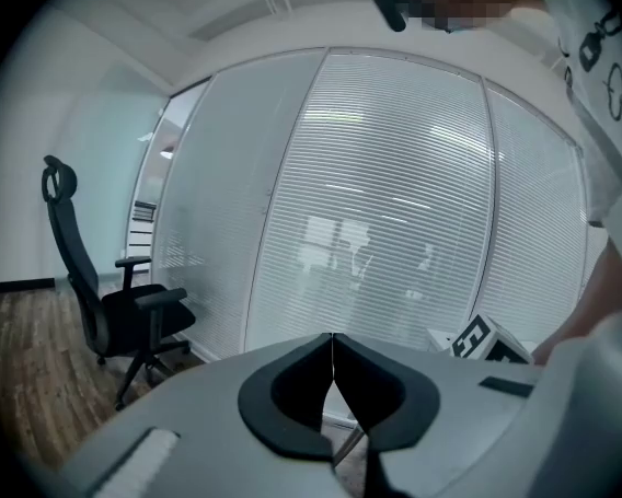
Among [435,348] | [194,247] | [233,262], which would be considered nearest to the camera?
[435,348]

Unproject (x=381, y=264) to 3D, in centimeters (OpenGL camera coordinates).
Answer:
(31.2, -6.8, -68.8)

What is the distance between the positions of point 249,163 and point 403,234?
3.015 feet

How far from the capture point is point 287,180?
82.4cm

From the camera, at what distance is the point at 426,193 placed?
2.086 feet

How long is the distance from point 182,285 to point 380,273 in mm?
1319

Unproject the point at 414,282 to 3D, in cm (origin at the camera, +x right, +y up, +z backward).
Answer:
(45.8, -15.1, -64.3)

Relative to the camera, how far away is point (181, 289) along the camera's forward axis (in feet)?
2.291

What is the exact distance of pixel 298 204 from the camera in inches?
31.69

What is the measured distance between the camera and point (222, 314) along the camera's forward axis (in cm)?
93.4

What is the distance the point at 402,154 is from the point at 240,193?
884mm

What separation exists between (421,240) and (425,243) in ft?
0.083

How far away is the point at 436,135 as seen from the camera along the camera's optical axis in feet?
2.006

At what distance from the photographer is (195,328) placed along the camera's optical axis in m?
1.024

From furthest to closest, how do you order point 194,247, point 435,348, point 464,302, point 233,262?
point 194,247 → point 233,262 → point 464,302 → point 435,348

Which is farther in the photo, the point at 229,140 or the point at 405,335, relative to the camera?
the point at 229,140

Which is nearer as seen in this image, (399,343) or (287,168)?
(399,343)

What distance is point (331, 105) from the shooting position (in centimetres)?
76.6

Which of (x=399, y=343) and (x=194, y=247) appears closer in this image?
(x=399, y=343)

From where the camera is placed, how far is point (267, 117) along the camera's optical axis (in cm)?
87.4

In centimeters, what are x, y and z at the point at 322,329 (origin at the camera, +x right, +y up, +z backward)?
(5.1, -39.7, -75.5)

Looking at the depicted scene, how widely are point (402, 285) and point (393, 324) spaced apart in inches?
7.50

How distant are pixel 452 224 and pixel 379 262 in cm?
39.5
